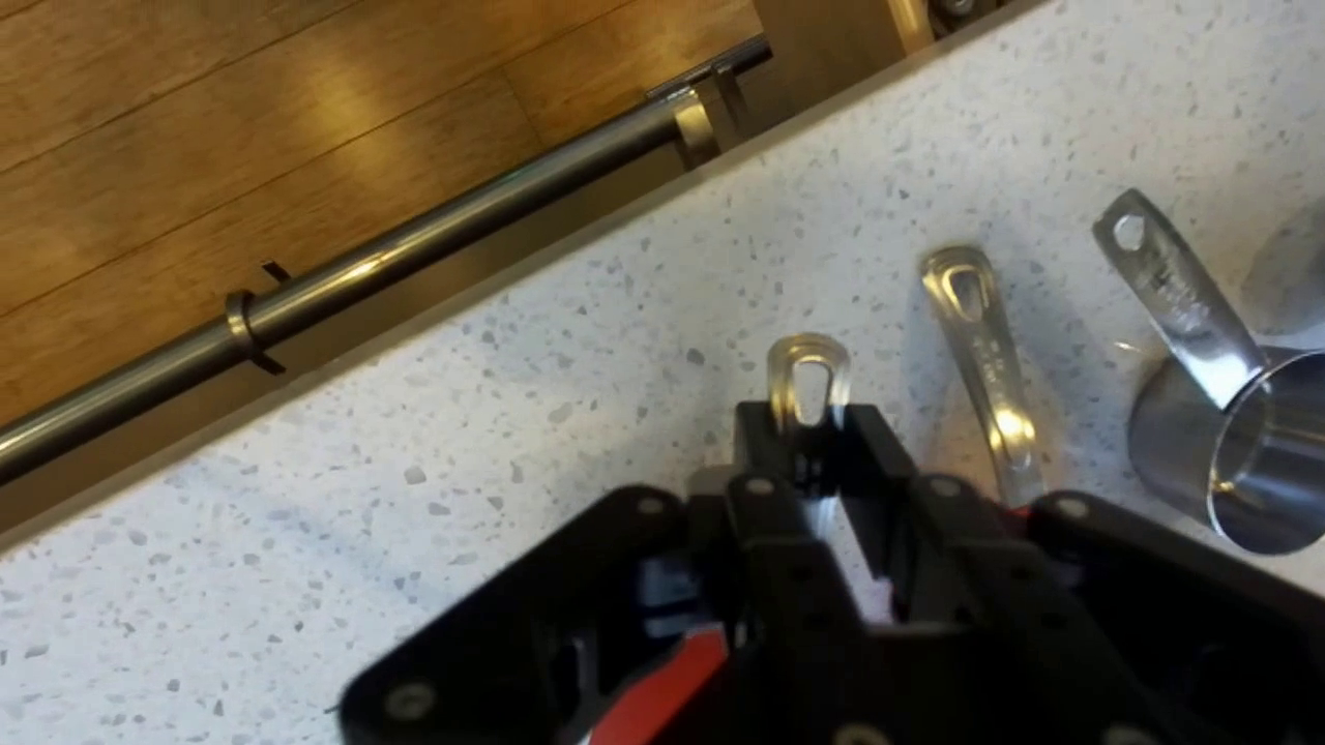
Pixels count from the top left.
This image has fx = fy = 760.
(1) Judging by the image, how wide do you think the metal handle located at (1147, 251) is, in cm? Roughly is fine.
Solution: 2 cm
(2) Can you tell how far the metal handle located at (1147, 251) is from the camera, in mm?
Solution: 188 mm
